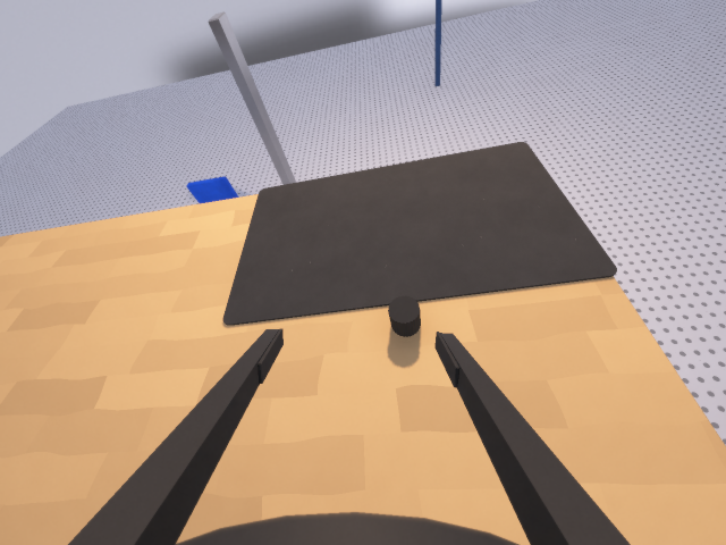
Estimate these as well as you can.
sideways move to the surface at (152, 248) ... Left: 30.3 centimeters
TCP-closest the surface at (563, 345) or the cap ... The cap
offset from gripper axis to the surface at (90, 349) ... Left: 30.8 centimeters and down: 10.1 centimeters
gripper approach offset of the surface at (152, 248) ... 29.7 centimeters
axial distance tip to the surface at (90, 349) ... 17.6 centimeters
